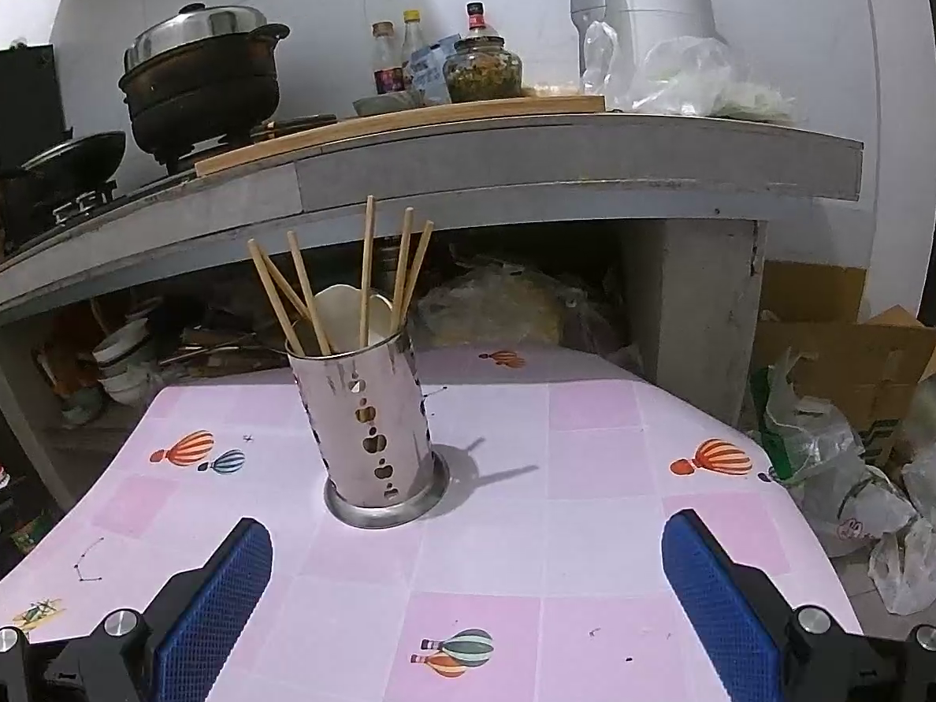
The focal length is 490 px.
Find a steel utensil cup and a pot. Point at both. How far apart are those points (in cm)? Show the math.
Steel utensil cup: pixel (361, 397), depth ≈ 35.2 cm
Pot: pixel (199, 77), depth ≈ 54.3 cm
Gap across the image ≈ 57.6 cm
Depth gap = 54.3 - 35.2 = 19.1 cm
Total distance = √(gap across the image² + depth gap²) = √(57.6² + 19.1²) = 60.7 cm
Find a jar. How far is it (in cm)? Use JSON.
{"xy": [484, 70], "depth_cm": 64.4}
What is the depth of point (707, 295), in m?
0.513
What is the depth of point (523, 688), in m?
0.267
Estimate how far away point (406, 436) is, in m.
0.391
